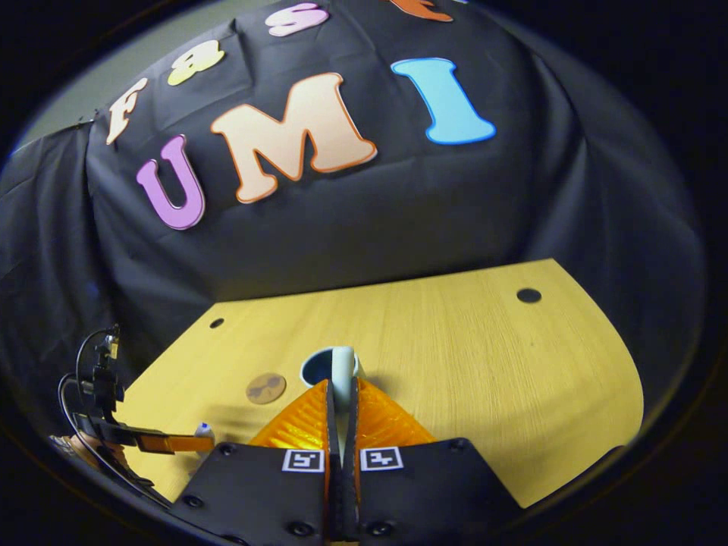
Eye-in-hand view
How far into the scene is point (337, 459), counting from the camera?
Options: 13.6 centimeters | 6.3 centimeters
6.3 centimeters
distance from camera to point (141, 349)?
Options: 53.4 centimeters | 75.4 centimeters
75.4 centimeters
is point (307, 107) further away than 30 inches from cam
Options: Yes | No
No
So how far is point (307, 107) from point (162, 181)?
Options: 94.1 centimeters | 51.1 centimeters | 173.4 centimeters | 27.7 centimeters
51.1 centimeters
